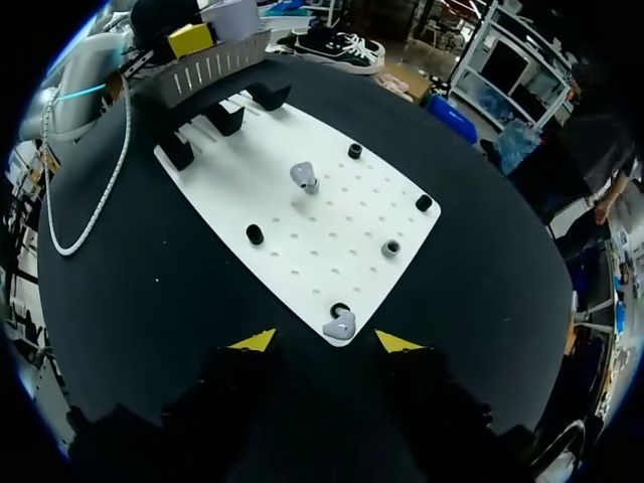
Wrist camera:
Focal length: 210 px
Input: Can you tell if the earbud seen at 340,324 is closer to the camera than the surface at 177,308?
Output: Yes.
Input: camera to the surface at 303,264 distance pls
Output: ~15.1cm.
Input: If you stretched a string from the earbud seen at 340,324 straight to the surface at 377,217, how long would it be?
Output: ~9.8cm.
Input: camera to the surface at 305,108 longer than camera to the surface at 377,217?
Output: Yes.
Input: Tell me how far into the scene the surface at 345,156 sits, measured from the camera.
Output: ~18.9cm.
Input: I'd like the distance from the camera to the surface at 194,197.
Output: ~15.9cm.
